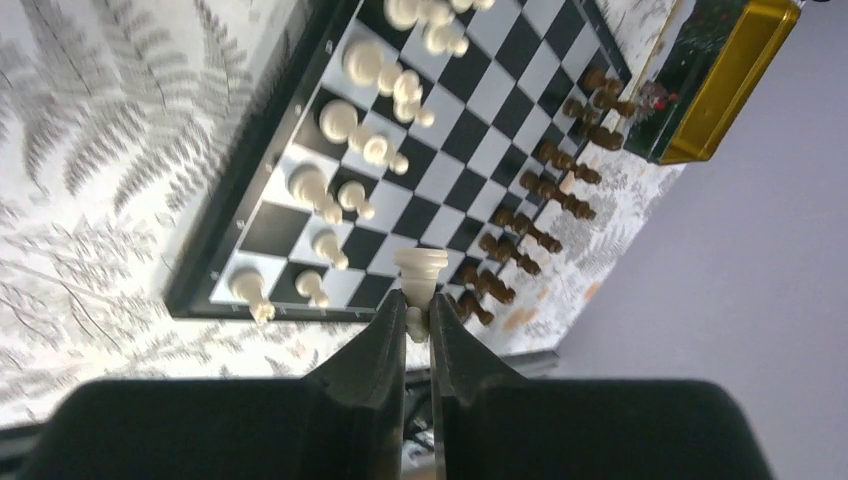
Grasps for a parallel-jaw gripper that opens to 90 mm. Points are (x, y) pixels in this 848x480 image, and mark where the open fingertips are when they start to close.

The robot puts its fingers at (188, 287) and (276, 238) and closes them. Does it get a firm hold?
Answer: No

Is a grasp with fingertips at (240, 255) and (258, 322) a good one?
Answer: No

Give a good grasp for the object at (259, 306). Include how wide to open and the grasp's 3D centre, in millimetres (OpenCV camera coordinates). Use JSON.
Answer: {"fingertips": [[218, 312], [283, 281]], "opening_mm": 37, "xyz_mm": [-97, 29, 237]}

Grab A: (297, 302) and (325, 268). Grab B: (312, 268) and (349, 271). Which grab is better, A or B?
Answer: A

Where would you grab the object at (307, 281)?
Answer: [[277, 304], [341, 265]]

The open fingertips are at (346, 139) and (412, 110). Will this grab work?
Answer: No

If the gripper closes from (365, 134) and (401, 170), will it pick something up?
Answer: Yes

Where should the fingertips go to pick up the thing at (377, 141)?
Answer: [[363, 173], [398, 124]]

